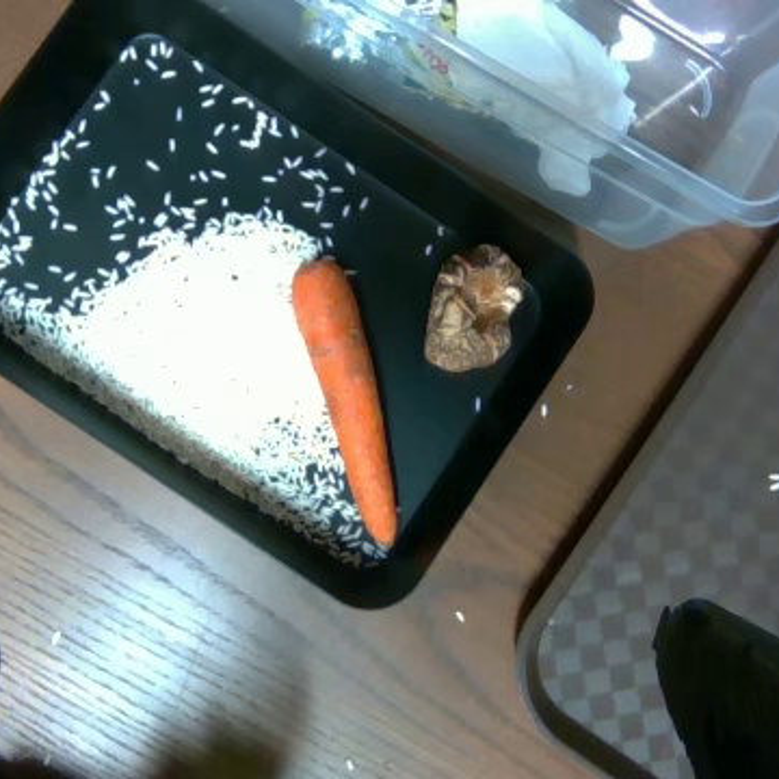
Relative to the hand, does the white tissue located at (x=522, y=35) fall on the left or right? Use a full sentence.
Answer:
With respect to the fingers, the white tissue located at (x=522, y=35) is located on the right.
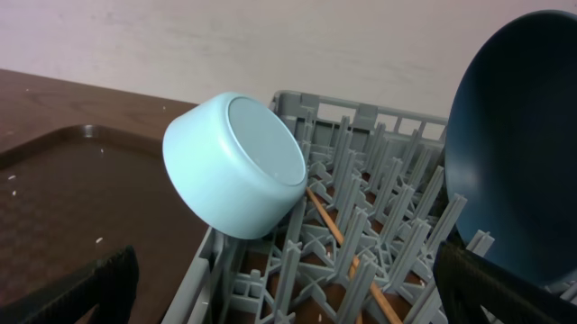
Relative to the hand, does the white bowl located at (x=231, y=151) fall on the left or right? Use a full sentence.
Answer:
With respect to the fingers, the white bowl located at (x=231, y=151) is located on the left.
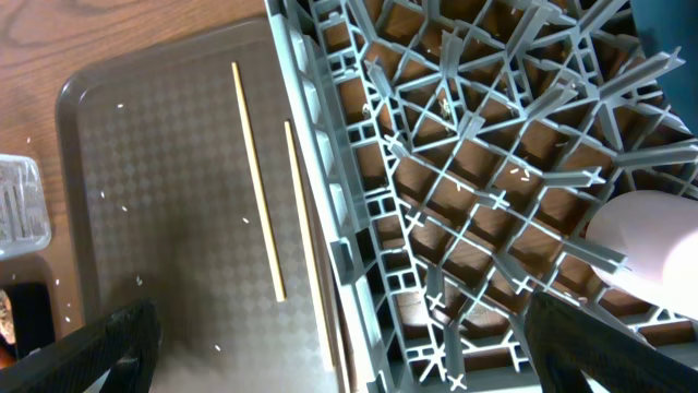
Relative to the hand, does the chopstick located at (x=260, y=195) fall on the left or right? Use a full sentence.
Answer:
With respect to the fingers, the chopstick located at (x=260, y=195) is located on the left.
